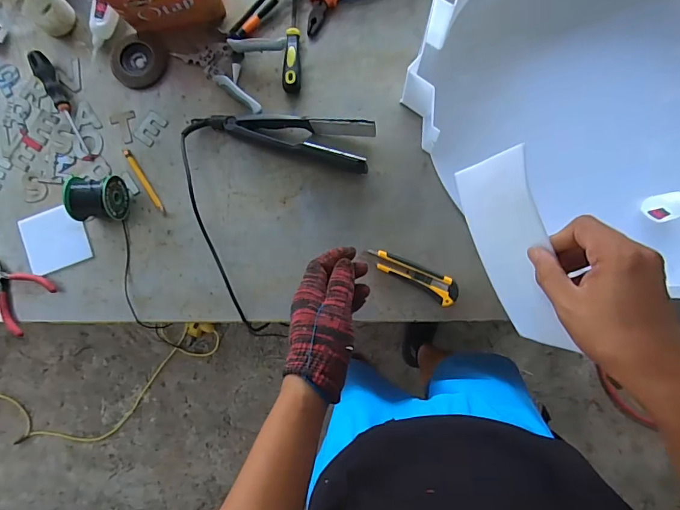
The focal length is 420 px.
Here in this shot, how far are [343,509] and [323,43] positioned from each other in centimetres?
67.8

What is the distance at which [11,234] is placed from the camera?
709 millimetres

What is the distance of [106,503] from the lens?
1.384m

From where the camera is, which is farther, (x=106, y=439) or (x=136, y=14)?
(x=106, y=439)

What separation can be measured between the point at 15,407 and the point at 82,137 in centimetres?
123.0

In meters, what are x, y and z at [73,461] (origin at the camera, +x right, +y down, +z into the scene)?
(-0.921, 0.713, 1.435)

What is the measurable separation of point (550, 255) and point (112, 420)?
60.90 inches

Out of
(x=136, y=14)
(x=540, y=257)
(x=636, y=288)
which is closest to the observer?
(x=636, y=288)

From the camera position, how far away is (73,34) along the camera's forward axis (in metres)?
0.744

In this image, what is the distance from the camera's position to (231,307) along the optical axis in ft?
2.186

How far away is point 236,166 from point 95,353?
3.686 ft

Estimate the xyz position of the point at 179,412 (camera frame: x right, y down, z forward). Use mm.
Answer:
(-546, 536, 1416)

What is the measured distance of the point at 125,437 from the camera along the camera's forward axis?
141.4 centimetres

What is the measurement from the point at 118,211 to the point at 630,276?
68.2 cm

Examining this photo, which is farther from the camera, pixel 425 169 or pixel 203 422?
pixel 203 422

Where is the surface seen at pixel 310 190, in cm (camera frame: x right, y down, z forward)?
(-4.8, -10.5, 68.4)

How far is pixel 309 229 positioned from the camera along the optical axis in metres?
0.681

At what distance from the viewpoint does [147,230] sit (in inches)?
27.43

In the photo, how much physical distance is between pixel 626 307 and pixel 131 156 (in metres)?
0.728

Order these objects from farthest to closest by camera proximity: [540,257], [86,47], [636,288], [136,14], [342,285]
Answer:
[86,47]
[136,14]
[342,285]
[540,257]
[636,288]

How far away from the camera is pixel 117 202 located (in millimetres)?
670

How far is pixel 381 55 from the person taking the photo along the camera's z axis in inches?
27.23

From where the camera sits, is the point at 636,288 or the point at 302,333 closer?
the point at 636,288
